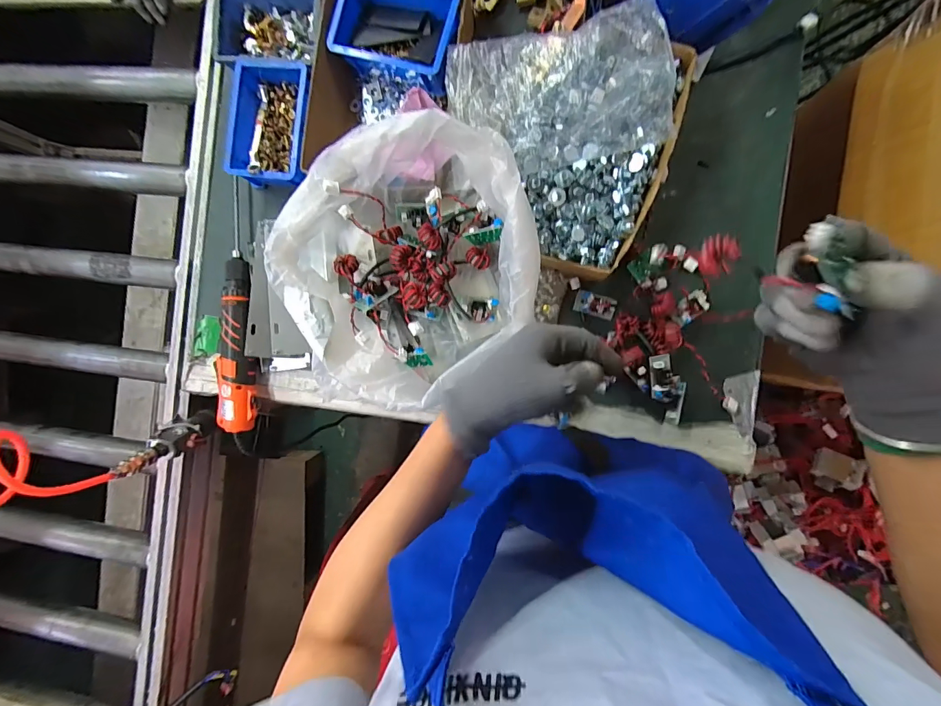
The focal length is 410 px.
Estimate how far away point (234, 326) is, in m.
0.539
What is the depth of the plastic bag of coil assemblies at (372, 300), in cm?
44.2
